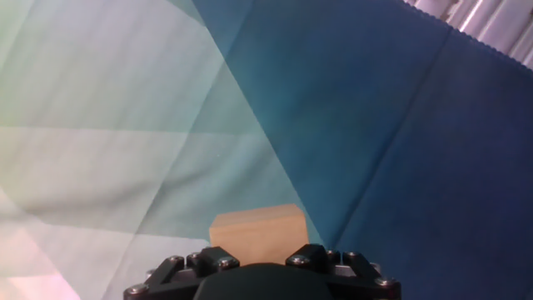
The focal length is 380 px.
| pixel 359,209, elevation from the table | 0.0 inches |
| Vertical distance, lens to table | 16.2 inches |
